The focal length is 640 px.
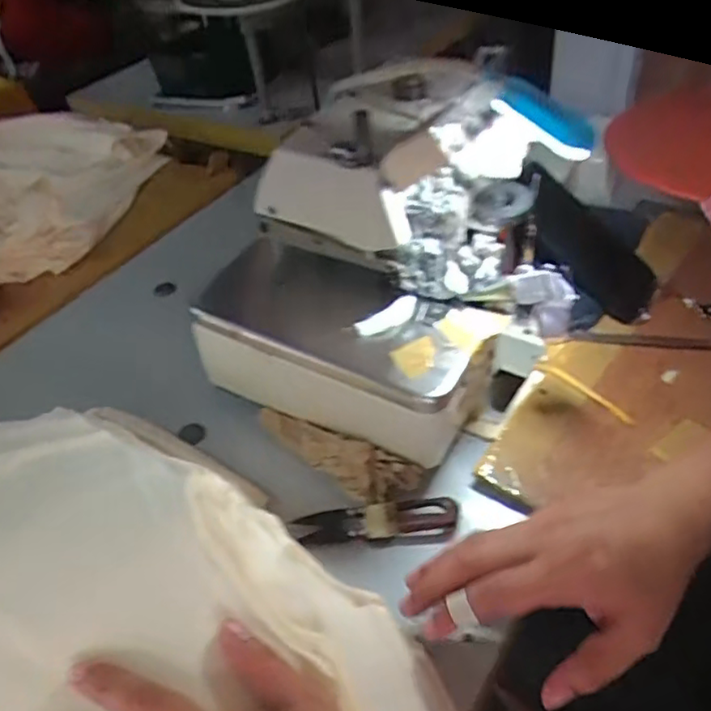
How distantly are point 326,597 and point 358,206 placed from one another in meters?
0.305

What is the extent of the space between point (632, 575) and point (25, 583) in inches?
12.85

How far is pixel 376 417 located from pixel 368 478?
0.046m

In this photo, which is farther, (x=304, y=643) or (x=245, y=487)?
(x=245, y=487)

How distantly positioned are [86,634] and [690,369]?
47.9 cm

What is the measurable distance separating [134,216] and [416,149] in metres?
0.527

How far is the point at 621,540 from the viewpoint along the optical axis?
34.3 cm

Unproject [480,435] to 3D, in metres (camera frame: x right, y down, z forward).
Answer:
(0.099, 0.063, 0.504)

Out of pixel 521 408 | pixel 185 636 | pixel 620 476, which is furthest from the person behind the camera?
pixel 521 408

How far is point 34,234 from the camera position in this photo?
2.420ft

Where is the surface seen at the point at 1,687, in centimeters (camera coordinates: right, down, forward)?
(-17.4, 16.3, 31.3)

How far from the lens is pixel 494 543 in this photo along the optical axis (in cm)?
36.5

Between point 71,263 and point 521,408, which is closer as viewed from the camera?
point 521,408

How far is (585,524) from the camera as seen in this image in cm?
35.3

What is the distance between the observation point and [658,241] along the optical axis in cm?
65.0

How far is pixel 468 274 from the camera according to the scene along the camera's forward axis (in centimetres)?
51.2

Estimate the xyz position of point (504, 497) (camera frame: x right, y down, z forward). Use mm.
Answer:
(107, 102, 456)

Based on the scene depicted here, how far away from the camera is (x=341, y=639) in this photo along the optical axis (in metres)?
0.356

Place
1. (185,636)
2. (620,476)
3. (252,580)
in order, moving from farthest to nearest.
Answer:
(620,476) > (252,580) > (185,636)

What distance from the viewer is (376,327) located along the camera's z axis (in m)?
0.454

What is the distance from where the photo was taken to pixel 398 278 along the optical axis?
477 millimetres

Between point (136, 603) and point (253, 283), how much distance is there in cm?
27.7

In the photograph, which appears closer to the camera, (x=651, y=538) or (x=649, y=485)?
(x=651, y=538)
